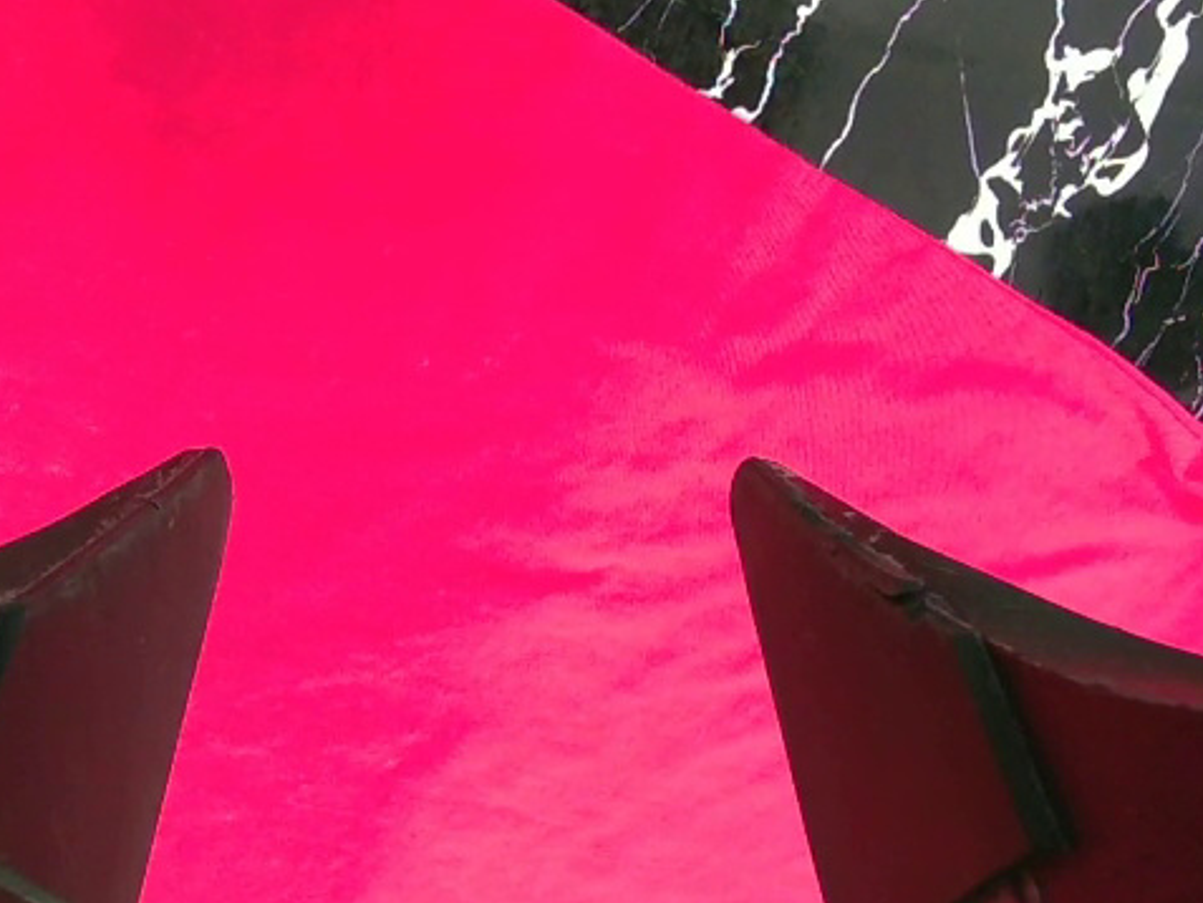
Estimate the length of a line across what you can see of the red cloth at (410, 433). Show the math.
Real size ≈ 23.1 cm
Opposite edges: (151, 869), (635, 57)
Size in pixels = √((635 − 151)² + (869 − 57)²) = 945 px
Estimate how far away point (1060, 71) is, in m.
0.258
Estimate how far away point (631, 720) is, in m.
0.293
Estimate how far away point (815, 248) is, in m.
0.250
